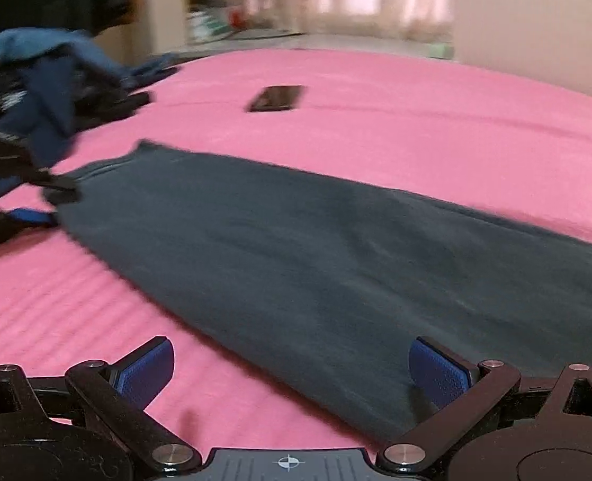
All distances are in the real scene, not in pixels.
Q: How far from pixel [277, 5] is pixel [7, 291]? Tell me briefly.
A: Pixel [7, 291] and pixel [277, 5] sit about 235 cm from each other.
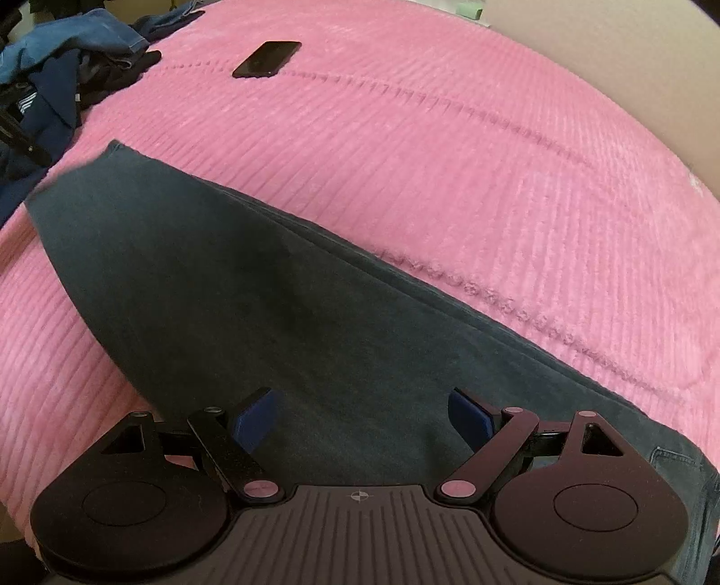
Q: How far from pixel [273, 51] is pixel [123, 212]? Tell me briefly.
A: Pixel [123, 212] and pixel [273, 51] sit about 39 cm from each other.
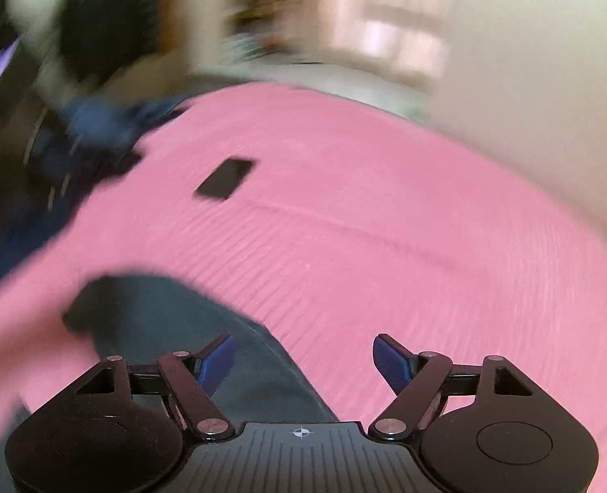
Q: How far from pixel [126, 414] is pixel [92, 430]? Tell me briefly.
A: Pixel [92, 430] and pixel [126, 414] sit about 1 cm from each other.
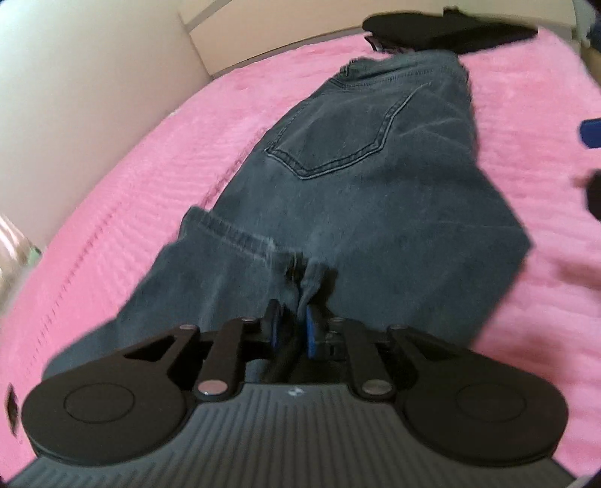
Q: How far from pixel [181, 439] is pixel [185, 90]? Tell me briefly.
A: Pixel [185, 90] and pixel [181, 439] sit about 138 cm from each other.
